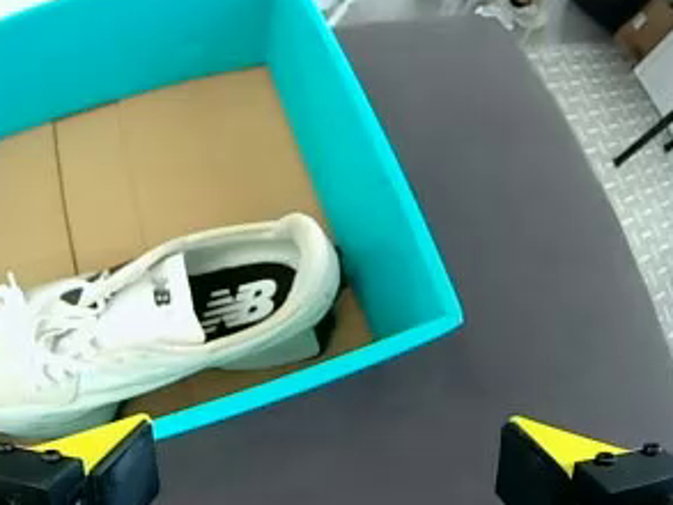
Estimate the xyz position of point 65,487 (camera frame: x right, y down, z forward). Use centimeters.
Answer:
(-4.7, 4.1, 6.7)

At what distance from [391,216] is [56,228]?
272mm

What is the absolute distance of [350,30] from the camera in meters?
0.485

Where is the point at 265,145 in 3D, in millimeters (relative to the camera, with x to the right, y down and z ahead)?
(-62, -93, 410)

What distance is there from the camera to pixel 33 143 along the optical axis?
368 millimetres

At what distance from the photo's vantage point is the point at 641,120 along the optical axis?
167.1 centimetres

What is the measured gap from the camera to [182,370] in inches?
10.17

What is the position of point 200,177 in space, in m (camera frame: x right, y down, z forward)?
(-0.113, -0.062, 0.389)

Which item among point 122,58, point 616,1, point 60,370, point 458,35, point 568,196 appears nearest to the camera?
point 60,370

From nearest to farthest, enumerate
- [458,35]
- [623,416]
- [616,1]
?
[623,416] < [458,35] < [616,1]

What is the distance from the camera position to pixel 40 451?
3.07 inches

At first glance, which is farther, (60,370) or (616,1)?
(616,1)

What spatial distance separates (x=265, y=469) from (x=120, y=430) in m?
0.259

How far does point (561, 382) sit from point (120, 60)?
0.478m

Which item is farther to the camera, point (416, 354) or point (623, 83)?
point (623, 83)

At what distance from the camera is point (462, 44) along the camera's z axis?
0.510 m

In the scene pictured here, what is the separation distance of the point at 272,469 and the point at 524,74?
19.48 inches

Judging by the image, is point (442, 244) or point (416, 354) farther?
point (442, 244)

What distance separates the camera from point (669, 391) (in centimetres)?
41.7

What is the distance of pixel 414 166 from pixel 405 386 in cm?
20.0

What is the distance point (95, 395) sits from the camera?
25.5cm

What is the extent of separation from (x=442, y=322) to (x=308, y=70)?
20.7cm

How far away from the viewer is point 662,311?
1385 millimetres
